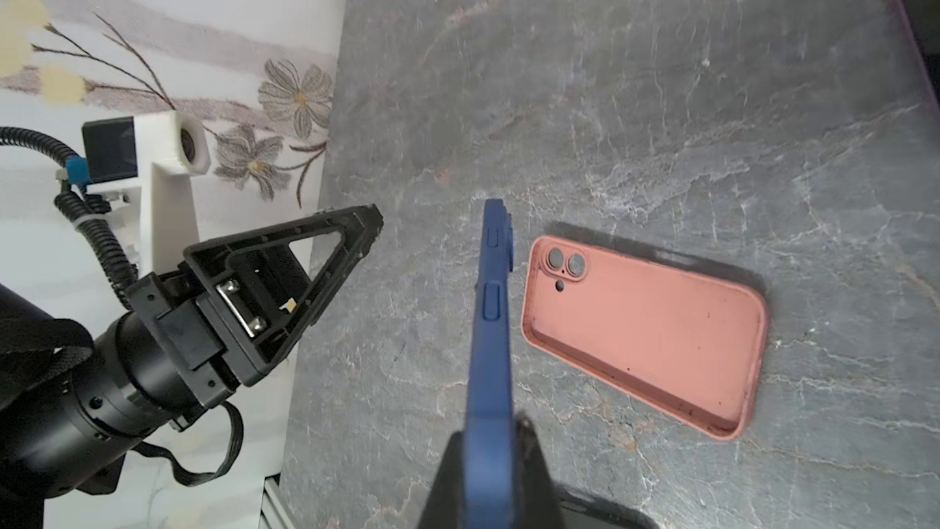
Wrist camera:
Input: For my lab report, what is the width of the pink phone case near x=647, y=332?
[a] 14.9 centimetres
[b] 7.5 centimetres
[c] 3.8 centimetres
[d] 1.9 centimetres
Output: b
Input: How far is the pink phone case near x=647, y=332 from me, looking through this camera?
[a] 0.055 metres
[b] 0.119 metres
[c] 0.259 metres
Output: c
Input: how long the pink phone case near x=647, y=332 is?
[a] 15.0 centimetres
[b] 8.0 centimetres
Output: a
